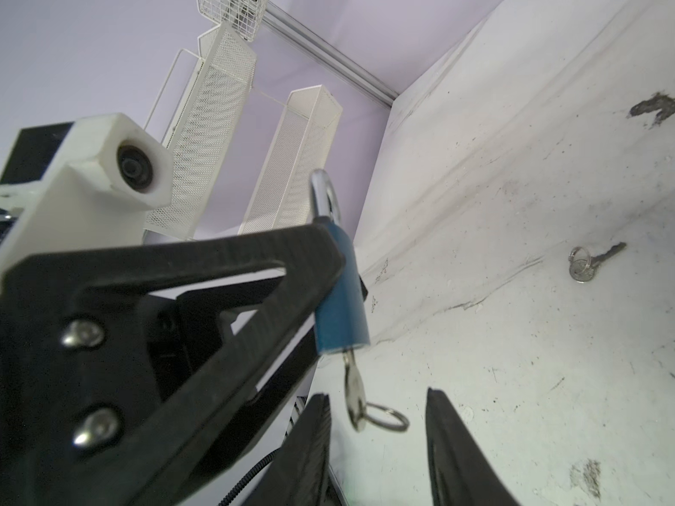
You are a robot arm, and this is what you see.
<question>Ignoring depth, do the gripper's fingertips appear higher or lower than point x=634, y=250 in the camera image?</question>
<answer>lower</answer>
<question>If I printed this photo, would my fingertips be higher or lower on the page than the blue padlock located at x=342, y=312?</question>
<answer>lower</answer>
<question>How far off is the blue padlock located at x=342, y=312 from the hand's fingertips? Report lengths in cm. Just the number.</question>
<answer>3.5</answer>
